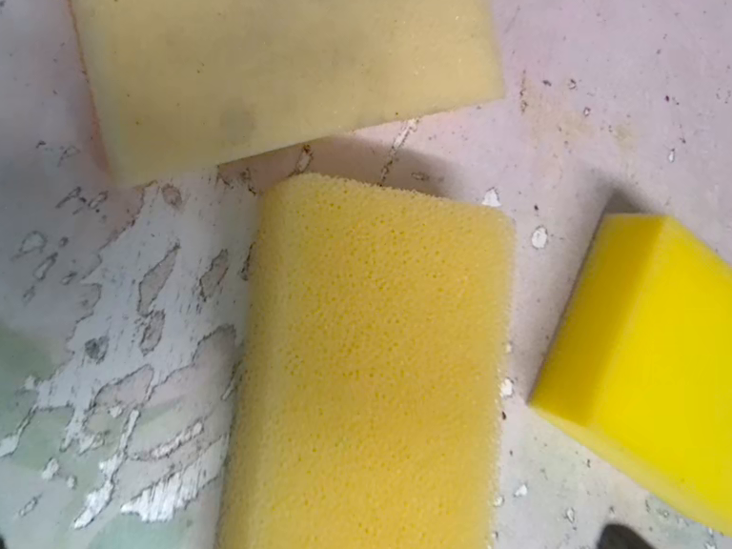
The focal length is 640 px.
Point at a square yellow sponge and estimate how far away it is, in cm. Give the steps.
Pixel: (677, 369)
Endpoints: (640, 482), (727, 267)
Size in the image = sqrt((727 - 640)**2 + (482 - 267)**2) = 232 px
Real size ~ 7.1 cm
Depth = focal length * real size / size in the image = 640 * 7.1 / 232 = 19.6 cm
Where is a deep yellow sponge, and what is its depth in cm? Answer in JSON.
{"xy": [353, 532], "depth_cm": 16.0}
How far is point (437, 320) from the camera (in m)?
0.173
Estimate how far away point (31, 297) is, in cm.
16.1
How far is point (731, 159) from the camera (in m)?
0.256
